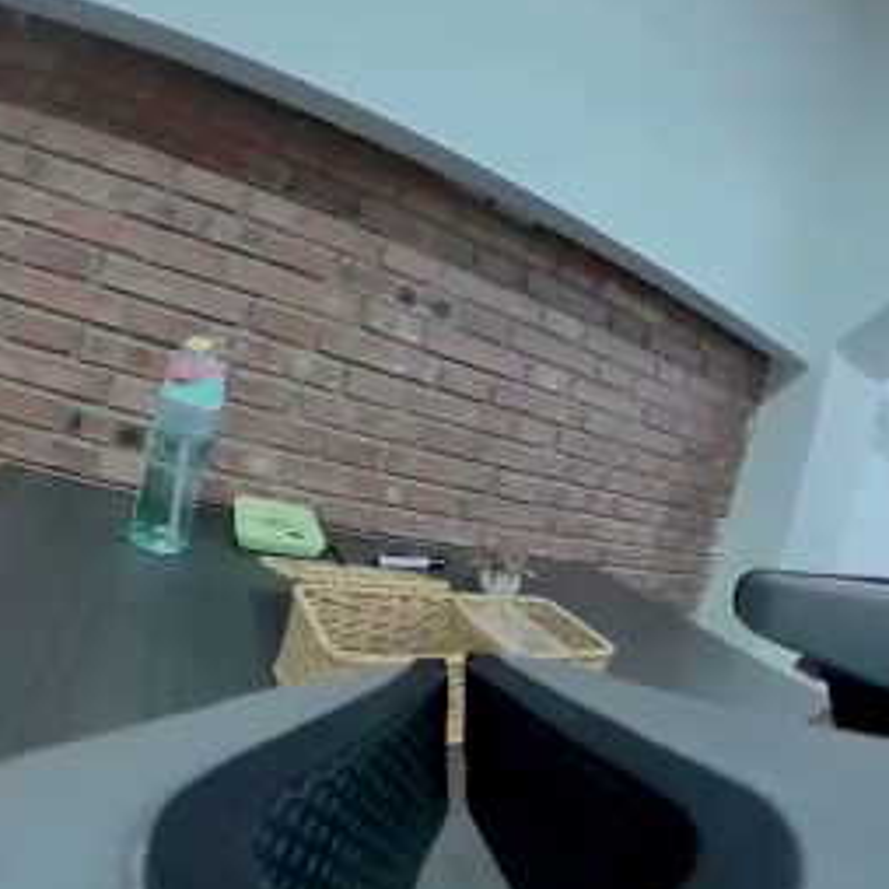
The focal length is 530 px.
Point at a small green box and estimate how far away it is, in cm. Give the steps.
Pixel: (274, 526)
Edges: (237, 523), (324, 532)
Span in pixels = √((324 − 237)² + (532 − 523)²) = 87 px
Real span ≈ 13.1 cm
Distance from the camera = focal length × real span ÷ span in pixels = 530 × 13.1 ÷ 87 = 79.8 cm
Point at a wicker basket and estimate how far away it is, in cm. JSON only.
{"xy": [537, 631], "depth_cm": 50.3}
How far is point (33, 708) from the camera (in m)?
0.278
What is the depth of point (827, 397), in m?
1.322
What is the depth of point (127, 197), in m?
0.713
